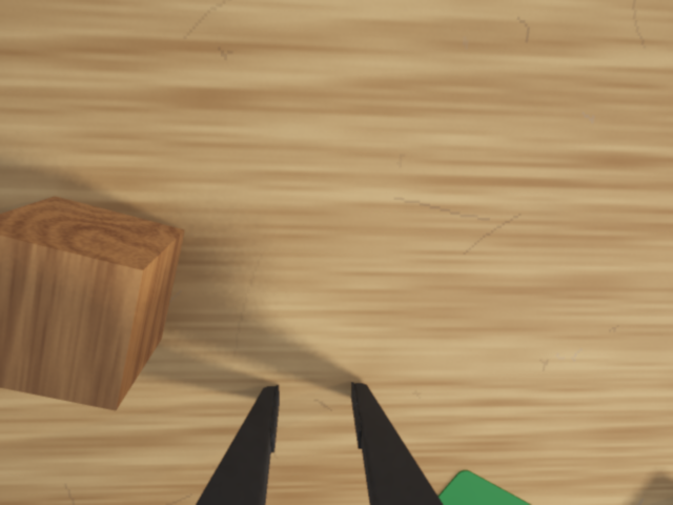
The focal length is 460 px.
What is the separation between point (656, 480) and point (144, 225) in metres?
0.199

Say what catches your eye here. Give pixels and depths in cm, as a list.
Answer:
- cube [81, 299]: 9.9 cm

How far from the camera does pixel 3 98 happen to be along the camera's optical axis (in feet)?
0.390

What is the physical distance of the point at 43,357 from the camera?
10.2cm

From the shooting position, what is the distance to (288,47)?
4.72 inches

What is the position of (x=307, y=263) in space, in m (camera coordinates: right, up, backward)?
(-0.009, -0.003, -0.137)

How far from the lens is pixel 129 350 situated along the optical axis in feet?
0.344

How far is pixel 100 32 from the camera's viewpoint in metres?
0.116

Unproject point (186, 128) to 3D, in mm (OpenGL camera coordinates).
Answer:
(-40, 33, -124)

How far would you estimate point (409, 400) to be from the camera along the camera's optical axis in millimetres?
153

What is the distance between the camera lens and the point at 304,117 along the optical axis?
0.410 feet

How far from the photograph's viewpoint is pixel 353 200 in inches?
5.22

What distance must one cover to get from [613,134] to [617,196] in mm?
19

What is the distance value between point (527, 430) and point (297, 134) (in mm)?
127
